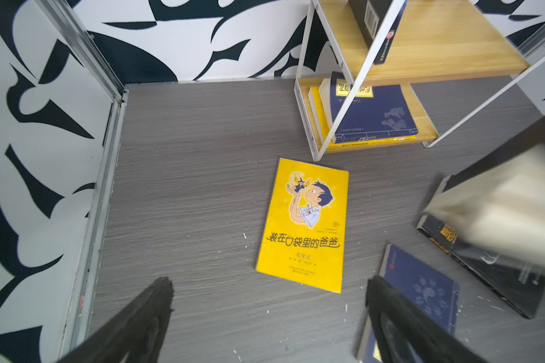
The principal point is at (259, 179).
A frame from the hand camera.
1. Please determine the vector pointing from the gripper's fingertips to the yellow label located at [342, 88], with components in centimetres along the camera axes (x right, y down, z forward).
[15.3, -21.4, 32.3]
